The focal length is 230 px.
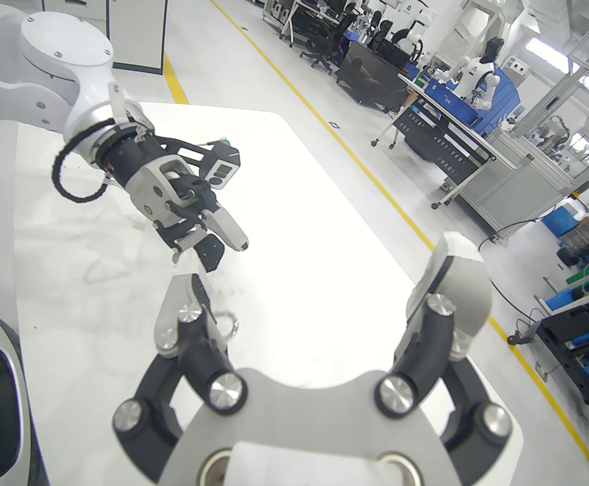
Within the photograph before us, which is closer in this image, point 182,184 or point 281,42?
point 182,184

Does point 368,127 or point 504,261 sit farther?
point 368,127

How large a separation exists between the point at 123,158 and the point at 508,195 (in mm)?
3222

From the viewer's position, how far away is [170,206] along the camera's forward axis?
230 millimetres

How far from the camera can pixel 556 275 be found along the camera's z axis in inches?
103.42

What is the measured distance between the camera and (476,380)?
7.0 centimetres

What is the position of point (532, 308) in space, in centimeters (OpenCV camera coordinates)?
(222.8, 62.1, 196.9)

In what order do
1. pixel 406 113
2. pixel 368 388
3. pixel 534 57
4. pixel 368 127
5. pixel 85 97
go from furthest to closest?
1. pixel 534 57
2. pixel 368 127
3. pixel 406 113
4. pixel 85 97
5. pixel 368 388

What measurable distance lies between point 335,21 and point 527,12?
3950 mm

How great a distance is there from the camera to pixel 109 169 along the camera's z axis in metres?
0.235

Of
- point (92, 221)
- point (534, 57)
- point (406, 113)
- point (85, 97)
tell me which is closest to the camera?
point (85, 97)

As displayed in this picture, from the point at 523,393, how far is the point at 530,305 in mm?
1048

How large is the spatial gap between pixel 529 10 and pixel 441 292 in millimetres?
7342

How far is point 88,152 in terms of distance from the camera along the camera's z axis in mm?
221

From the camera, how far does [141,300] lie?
0.306m

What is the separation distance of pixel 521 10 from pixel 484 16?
27.58 inches

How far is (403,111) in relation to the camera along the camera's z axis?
2593mm

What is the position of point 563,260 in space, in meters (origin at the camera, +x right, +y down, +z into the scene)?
(3.729, 0.250, 2.826)

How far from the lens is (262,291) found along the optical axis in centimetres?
37.5

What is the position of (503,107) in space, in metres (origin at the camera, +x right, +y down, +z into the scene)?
(2.718, -1.761, 2.682)

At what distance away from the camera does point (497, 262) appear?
2.210 meters

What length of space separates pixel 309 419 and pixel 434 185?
340.8 cm

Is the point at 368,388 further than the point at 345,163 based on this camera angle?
No
